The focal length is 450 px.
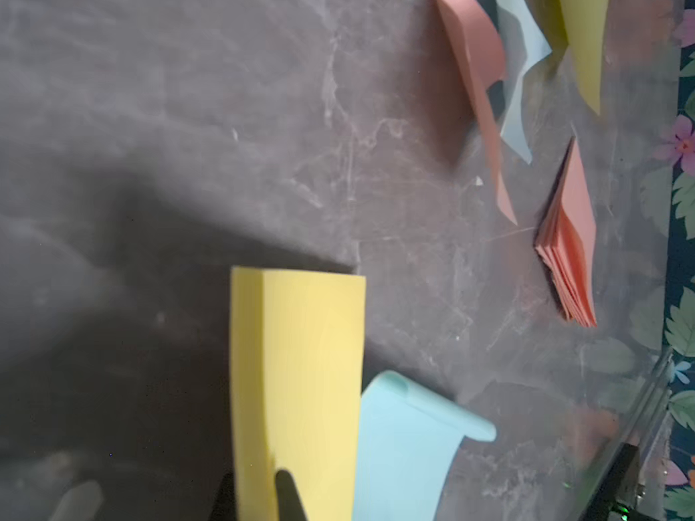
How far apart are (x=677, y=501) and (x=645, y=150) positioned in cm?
50.1

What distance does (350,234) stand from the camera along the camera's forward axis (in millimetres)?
135

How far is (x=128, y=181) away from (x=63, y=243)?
0.054 feet

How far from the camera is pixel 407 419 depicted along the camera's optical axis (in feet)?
0.550

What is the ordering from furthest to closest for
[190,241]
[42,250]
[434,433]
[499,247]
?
[499,247], [434,433], [190,241], [42,250]

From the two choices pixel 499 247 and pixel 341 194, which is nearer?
pixel 341 194

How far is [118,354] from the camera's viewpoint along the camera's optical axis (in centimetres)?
8.3

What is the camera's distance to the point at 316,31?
4.59 inches

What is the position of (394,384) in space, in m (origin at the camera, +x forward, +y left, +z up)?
(0.158, -0.014, -0.039)

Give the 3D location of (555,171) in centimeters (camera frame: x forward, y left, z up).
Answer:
(26.5, -10.8, 4.6)

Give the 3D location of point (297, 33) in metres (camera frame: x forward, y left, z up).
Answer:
(0.111, 0.013, 0.054)

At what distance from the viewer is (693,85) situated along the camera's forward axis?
0.586 metres

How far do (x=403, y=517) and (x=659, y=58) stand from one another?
0.450 meters

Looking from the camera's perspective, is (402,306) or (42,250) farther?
(402,306)

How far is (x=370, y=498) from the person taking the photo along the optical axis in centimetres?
15.5

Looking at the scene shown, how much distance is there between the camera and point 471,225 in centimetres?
19.3

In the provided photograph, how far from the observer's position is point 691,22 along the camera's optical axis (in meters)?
0.573

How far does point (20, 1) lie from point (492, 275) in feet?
0.640

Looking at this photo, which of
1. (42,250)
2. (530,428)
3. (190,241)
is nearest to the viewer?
(42,250)

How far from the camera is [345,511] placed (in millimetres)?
125

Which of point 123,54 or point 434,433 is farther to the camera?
point 434,433

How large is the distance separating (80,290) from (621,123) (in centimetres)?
38.3
